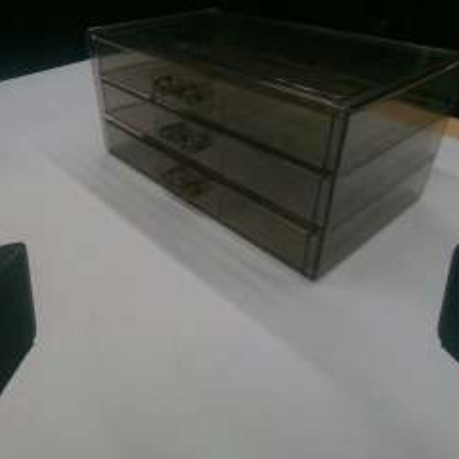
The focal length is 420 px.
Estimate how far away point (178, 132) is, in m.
0.28
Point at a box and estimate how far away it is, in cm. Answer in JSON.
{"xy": [278, 117], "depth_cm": 21.5}
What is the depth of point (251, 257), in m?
0.26
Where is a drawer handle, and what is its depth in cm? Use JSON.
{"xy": [190, 140], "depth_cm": 27.8}
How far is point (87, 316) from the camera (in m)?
0.23
